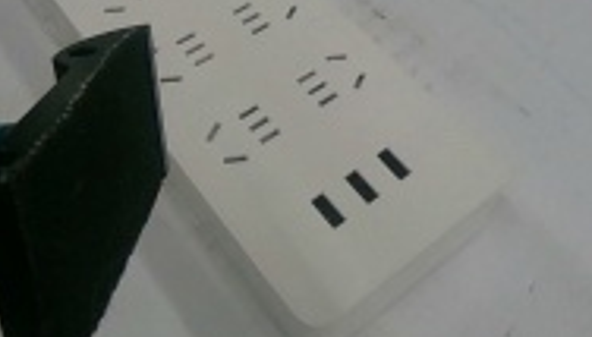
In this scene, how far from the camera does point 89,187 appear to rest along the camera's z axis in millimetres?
92

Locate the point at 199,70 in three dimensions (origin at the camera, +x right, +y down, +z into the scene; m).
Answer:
(-0.034, -0.035, 0.246)

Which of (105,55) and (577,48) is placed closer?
(105,55)

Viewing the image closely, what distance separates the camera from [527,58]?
0.934 ft

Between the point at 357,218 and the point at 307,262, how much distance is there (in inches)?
0.82

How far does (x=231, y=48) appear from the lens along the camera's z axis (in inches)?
9.86

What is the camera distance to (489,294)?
9.28 inches

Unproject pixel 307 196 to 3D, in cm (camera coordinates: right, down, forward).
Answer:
(0.4, 0.9, 21.8)

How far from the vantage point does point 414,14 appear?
0.977 feet

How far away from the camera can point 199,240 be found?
0.24 m

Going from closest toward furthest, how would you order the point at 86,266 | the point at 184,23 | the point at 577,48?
the point at 86,266 < the point at 184,23 < the point at 577,48

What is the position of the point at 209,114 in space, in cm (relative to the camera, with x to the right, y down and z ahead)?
(-2.9, -1.9, 23.6)

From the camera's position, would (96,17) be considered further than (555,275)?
Yes

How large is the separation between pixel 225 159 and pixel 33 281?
5.80 inches

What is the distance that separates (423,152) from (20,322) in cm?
16.2

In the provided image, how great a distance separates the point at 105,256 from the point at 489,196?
0.15 meters

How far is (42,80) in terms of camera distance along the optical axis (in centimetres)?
28.4

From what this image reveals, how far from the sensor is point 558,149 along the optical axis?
0.26 metres

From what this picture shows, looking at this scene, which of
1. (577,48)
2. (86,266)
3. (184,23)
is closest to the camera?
(86,266)

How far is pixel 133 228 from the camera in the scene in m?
0.10

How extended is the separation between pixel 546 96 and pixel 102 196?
0.735ft

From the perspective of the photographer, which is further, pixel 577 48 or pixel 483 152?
pixel 577 48

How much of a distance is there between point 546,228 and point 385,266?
7.6 cm
